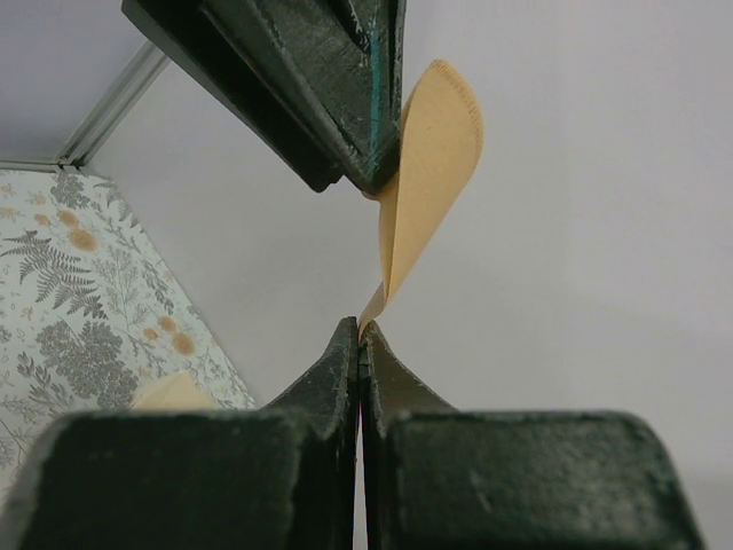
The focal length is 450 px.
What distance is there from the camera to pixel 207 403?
20.44 inches

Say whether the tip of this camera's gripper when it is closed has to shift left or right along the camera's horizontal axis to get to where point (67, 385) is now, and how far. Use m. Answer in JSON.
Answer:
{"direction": "left", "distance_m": 0.351}

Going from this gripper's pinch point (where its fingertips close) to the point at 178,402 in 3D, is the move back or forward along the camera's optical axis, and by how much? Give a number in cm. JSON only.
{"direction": "forward", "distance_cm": 34.7}

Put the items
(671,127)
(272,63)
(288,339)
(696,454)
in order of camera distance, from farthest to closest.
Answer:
(288,339) > (696,454) > (671,127) > (272,63)

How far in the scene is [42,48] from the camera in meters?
0.588

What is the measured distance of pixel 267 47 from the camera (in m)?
0.098

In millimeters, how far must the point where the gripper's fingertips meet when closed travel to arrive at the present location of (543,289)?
501

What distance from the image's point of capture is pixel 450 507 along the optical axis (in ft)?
0.097

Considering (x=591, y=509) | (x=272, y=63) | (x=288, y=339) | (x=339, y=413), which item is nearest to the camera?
(x=591, y=509)

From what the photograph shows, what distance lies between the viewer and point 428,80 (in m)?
0.133

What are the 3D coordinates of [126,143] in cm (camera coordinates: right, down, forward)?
(-40.9, -22.8, 76.5)

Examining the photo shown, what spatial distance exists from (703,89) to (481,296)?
0.345 metres

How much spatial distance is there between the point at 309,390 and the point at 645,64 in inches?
23.90

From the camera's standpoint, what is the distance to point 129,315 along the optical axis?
657 mm

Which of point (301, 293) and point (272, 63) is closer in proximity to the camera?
point (272, 63)

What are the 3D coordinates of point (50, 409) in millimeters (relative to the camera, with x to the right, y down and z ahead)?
(-352, 149, 498)

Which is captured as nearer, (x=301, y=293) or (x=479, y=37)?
(x=479, y=37)

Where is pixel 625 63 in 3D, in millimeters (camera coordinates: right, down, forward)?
(307, -250, 522)

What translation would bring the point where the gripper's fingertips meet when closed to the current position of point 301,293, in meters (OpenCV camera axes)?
(-0.097, 0.010, 0.557)

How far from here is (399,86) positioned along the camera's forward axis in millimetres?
121

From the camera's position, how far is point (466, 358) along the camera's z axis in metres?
0.638

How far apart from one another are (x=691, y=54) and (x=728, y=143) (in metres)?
0.109

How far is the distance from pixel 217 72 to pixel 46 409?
522 mm

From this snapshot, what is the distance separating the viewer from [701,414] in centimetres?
55.2

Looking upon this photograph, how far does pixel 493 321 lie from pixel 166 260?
1.818 ft

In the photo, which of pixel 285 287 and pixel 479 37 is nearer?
pixel 479 37

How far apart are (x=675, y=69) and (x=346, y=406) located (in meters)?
0.614
